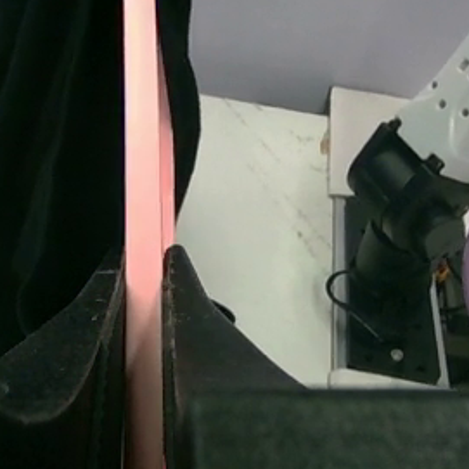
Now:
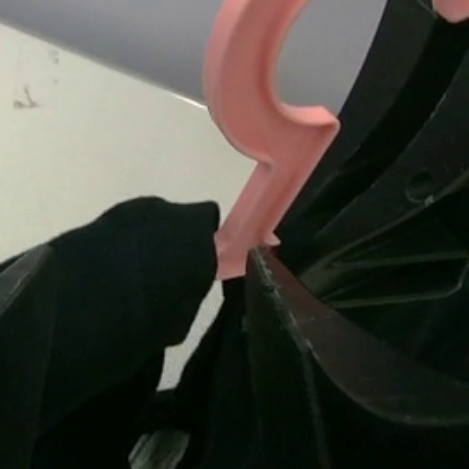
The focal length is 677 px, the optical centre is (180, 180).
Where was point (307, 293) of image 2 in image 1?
on the gripper
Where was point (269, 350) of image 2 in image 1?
on the gripper
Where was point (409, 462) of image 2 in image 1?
on the gripper
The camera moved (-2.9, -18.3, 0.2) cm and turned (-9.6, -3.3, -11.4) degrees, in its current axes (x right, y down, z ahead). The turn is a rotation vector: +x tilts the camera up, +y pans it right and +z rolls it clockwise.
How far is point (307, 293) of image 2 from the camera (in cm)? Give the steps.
Match in image 1: it moves with the camera, so can't triangulate
Depth ≈ 11.9 cm
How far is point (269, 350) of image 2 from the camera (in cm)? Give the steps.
Match in image 1: it moves with the camera, so can't triangulate
Depth ≈ 12.4 cm
